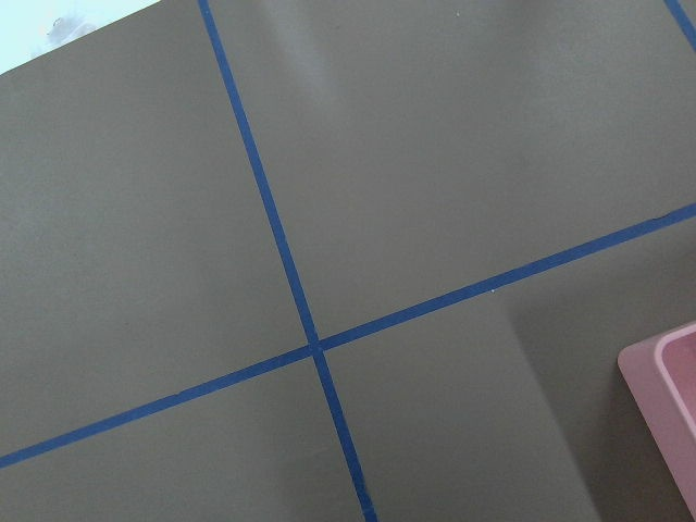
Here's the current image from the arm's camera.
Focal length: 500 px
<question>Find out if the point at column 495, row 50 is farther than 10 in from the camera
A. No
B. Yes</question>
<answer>B</answer>
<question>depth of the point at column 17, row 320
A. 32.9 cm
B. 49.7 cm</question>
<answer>B</answer>
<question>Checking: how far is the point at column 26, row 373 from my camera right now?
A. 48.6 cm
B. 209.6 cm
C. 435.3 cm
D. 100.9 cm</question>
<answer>A</answer>
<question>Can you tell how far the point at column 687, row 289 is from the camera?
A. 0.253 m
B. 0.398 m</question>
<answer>B</answer>
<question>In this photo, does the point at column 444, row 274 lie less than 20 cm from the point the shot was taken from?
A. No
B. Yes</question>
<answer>A</answer>
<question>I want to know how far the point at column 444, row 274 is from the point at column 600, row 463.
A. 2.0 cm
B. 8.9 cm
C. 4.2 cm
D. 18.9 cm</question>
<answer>D</answer>
